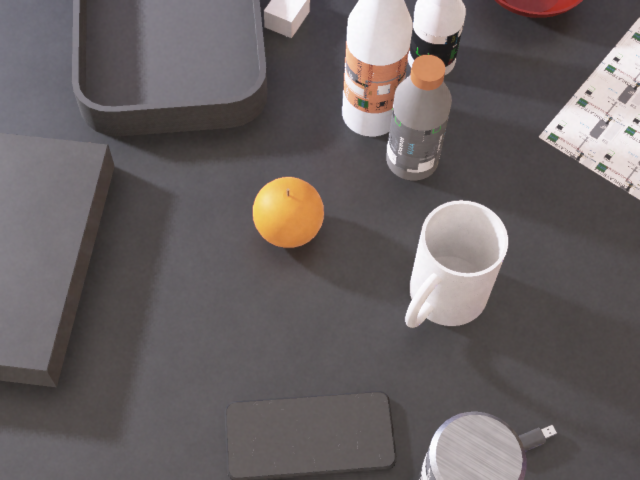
[request] depth of the mug at (460, 250)
[reply] 94 cm.
[request] Depth reading at the bottle at (419, 120)?
[reply] 91 cm.
[request] How far is the block at (286, 15) from where the picture was taken?
[reply] 107 cm.
[request] distance camera pixel (266, 212)
[reply] 92 cm.
[request] Camera distance of pixel (93, 54)?
[reply] 107 cm.
[request] How far is pixel (261, 199) away from the block at (286, 15)?
[reply] 25 cm.
[request] Is the camera closer to pixel (95, 187) than to pixel (482, 414)? Answer yes or no.
[reply] No.
